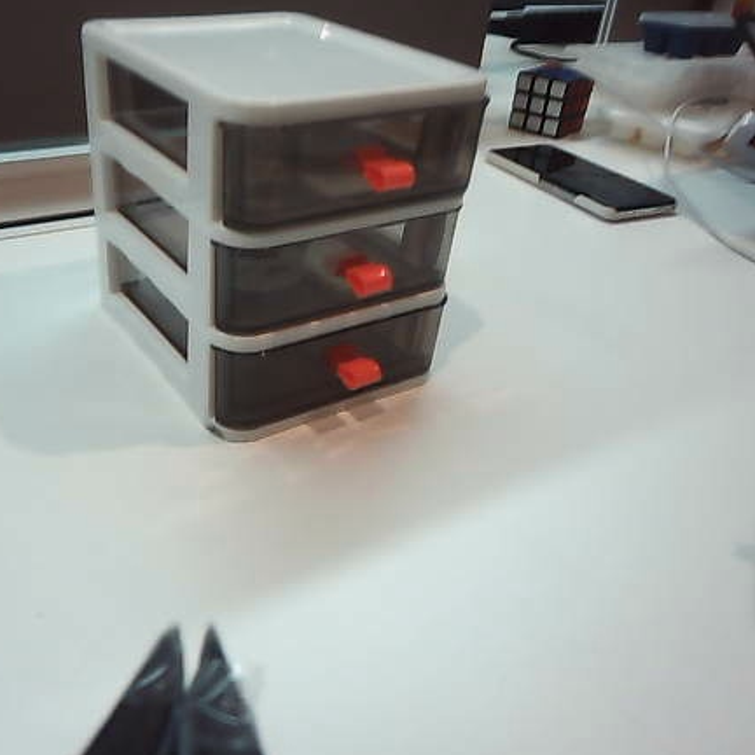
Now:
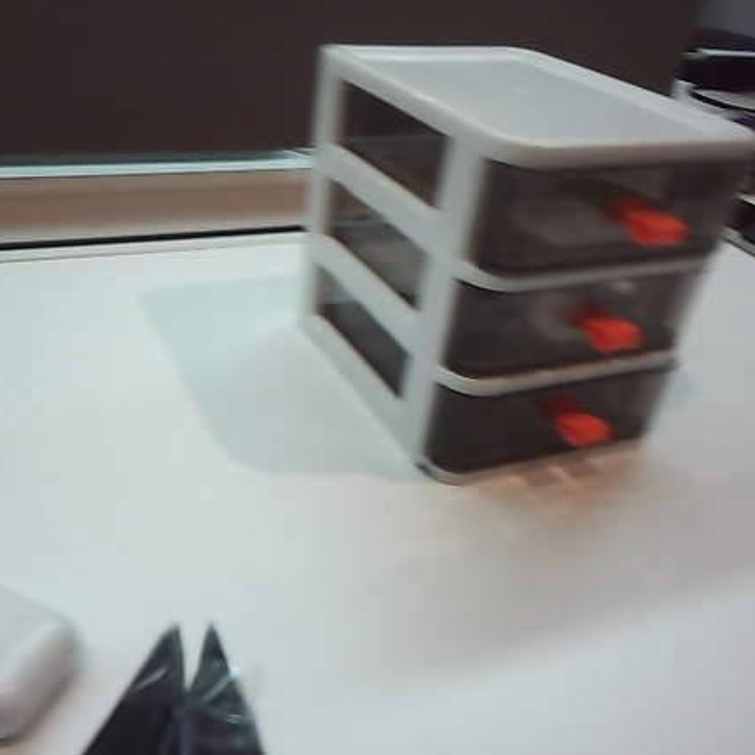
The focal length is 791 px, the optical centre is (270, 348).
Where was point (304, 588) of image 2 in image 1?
[84, 563]
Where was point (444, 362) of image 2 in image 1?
[214, 324]
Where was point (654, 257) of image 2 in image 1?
[403, 204]
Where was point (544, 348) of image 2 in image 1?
[313, 301]
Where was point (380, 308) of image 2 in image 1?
[162, 278]
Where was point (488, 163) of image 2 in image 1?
[219, 125]
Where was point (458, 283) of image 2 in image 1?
[214, 245]
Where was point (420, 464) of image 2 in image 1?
[210, 426]
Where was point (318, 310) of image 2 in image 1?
[117, 289]
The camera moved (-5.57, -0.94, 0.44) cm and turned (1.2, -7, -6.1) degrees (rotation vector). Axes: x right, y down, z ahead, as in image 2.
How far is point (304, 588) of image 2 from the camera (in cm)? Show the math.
Match in image 1: (84, 563)
Lens distortion: small
Without the rotation = (84, 563) rotated by (-1.2, 7, 6.1) degrees = (161, 560)
Parallax in x = 161 - 304 = -143 px
Pixels from centre = 161 - 270 = -109 px
Depth = (focal length × move right - pixels from centre × move ahead) / parallax = (791 × (-5.57) - (-109) × 0.44) / (-143) = (-4405.87 - (-47.96)) / (-143) = -4357.91 / (-143) = 30.5 cm
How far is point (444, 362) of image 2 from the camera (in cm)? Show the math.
Match in image 1: (214, 324)
Lens distortion: small
Without the rotation = (214, 324) rotated by (-1.2, 7, 6.1) degrees = (313, 340)
Parallax in x = 313 - 444 = -131 px
Pixels from centre = 313 - 270 = 43 px
Depth = (focal length × move right - pixels from centre × move ahead) / parallax = (791 × (-5.57) - 43 × 0.44) / (-131) = (-4405.87 - 18.92) / (-131) = -4424.79 / (-131) = 33.8 cm
